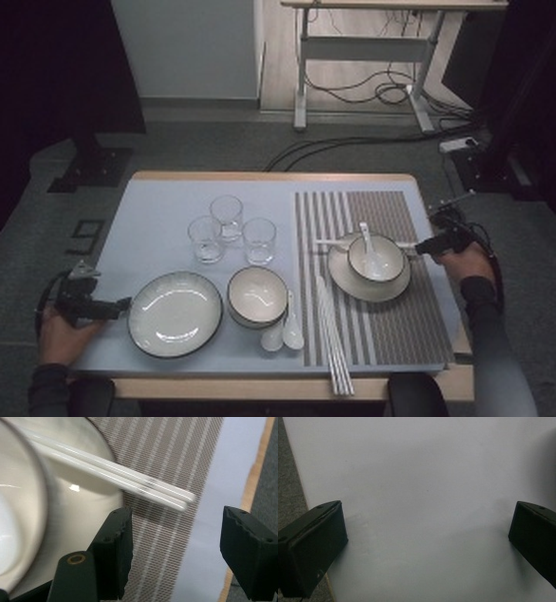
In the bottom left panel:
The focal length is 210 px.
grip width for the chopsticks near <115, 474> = 0.5 inches
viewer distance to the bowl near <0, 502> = 6.0 inches
